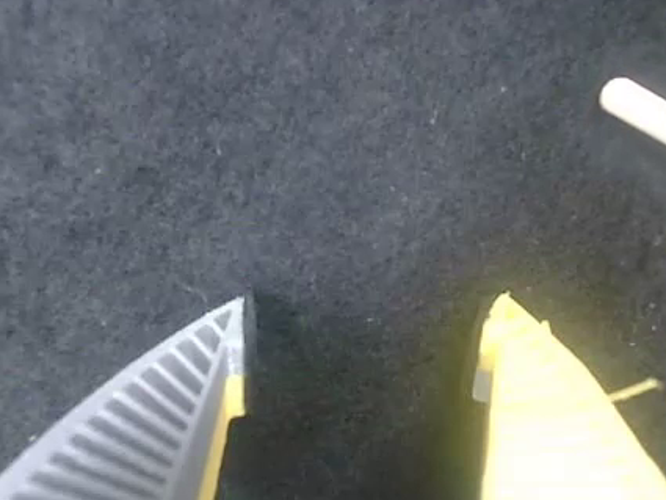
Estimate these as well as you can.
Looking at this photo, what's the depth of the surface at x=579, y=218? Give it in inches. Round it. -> 5
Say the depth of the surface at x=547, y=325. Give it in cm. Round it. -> 14
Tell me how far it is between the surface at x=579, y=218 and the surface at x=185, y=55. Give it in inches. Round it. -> 3
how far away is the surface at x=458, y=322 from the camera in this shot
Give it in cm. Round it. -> 13
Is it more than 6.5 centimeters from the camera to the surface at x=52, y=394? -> Yes.
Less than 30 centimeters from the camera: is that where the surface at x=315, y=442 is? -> Yes.
